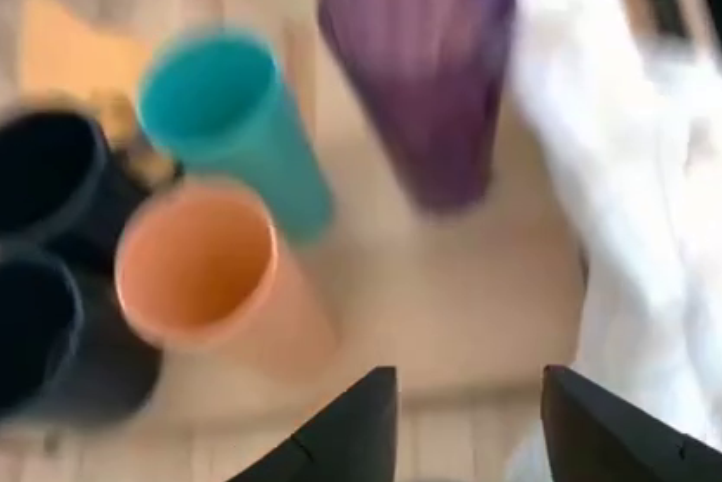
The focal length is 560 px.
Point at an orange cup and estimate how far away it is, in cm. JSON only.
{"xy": [215, 293], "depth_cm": 30.8}
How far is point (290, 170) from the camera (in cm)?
32.2
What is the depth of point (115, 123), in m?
0.47
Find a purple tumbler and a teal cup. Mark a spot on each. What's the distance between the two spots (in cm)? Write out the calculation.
Purple tumbler: pixel (438, 61), depth ~ 24.6 cm
Teal cup: pixel (215, 104), depth ~ 32.2 cm
Offset across the image ~ 12.8 cm
Depth offset = 32.2 - 24.6 = 7.6 cm
Distance = sqrt(offset across the image**2 + depth offset**2) = sqrt(12.8**2 + 7.6**2) = 14.9 cm
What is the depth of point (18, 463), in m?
0.42
